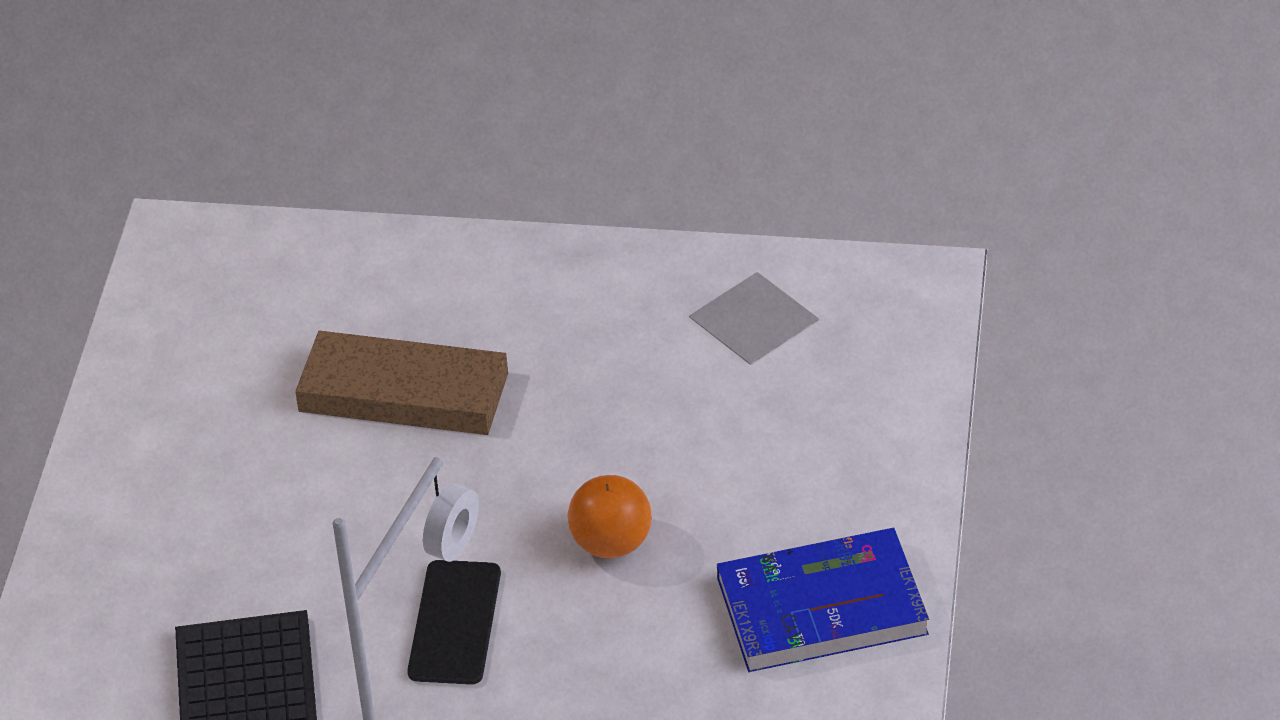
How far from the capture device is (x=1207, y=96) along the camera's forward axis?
541.8cm

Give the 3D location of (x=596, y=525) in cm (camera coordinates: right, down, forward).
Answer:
(-4.3, 16.3, 354.4)

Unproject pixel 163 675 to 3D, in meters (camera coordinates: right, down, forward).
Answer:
(-0.464, 0.307, 3.514)

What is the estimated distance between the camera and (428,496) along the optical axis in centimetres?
366.5

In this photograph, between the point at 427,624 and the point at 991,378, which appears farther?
the point at 991,378

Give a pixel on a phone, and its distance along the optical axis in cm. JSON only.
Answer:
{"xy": [454, 622], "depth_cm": 353.5}

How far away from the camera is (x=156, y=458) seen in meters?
3.719

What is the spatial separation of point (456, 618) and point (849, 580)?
38.7 cm

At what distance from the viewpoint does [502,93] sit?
549.2 cm

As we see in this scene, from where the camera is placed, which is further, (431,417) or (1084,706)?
(1084,706)

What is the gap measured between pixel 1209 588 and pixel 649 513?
4.562 ft

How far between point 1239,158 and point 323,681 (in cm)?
225.8

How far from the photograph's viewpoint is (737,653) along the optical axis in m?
3.502

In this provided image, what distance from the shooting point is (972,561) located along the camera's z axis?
4.791 m

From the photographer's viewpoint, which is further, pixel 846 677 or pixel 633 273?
pixel 633 273

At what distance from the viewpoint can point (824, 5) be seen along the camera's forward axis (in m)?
5.604

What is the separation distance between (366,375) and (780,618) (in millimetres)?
540

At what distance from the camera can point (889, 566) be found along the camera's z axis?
11.617 ft
